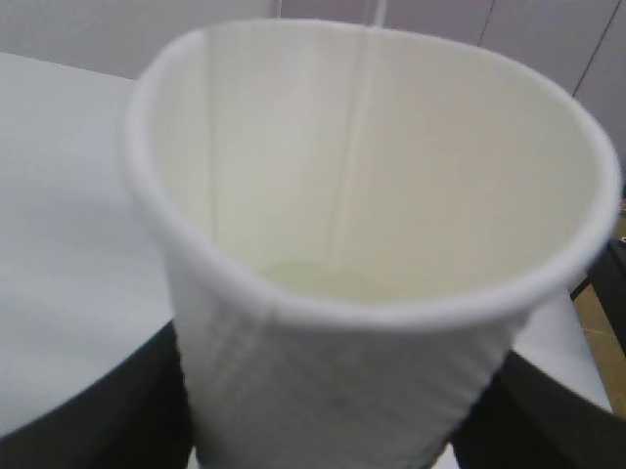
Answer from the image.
Of point (504, 380) and point (565, 333), which is a longer way from the camera?
(A) point (565, 333)
(B) point (504, 380)
(A) point (565, 333)
Camera distance of point (599, 19)?
(A) 60.4 cm
(B) 130.9 cm
(B) 130.9 cm
Point (32, 102) is how far from the camera?
(A) 41.4 cm
(B) 21.9 cm
(A) 41.4 cm
Give the depth of point (548, 343) relative to the camera.
(A) 2.7 cm
(B) 29.0 cm
(C) 13.2 cm
(D) 6.0 cm
(B) 29.0 cm
